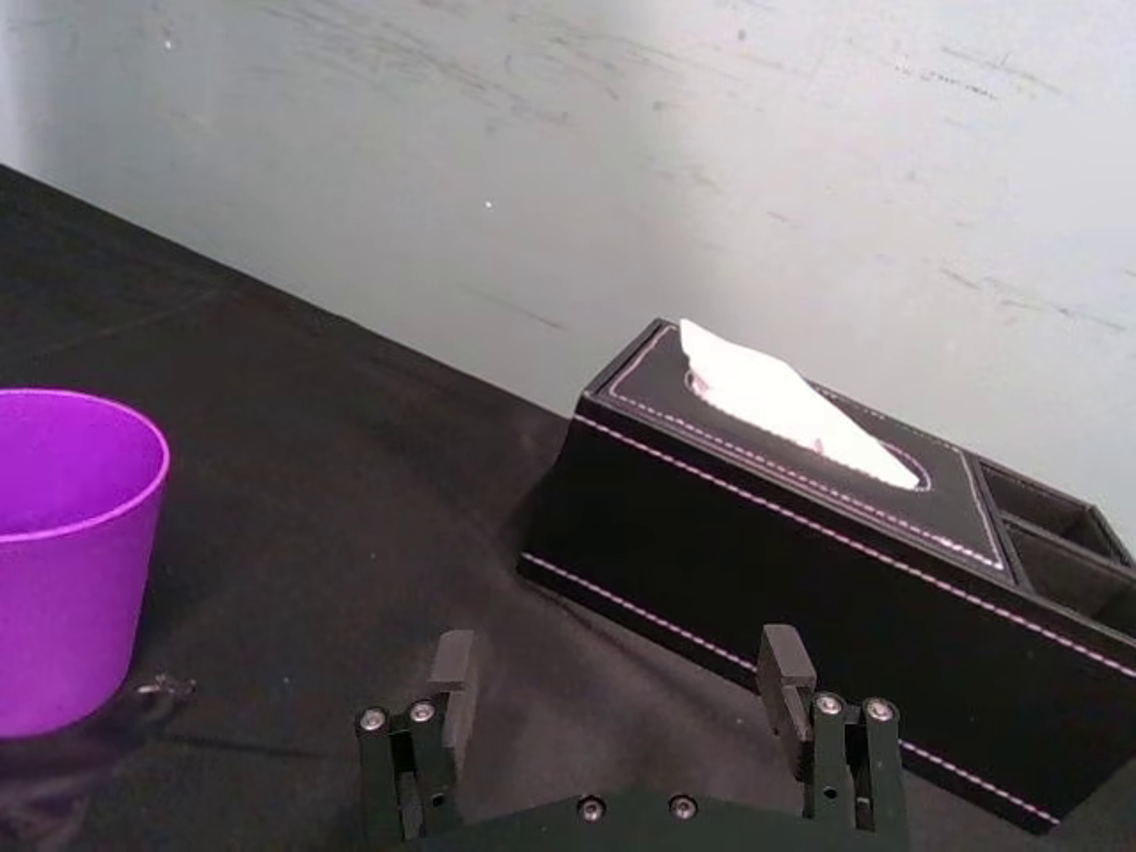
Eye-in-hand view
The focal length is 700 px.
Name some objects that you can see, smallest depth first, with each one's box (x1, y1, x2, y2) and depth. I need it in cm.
- purple cup: [0, 389, 170, 738]; 20.9 cm
- black leather tissue box: [520, 321, 1136, 831]; 24.7 cm
- white tissue: [680, 320, 919, 490]; 29.7 cm

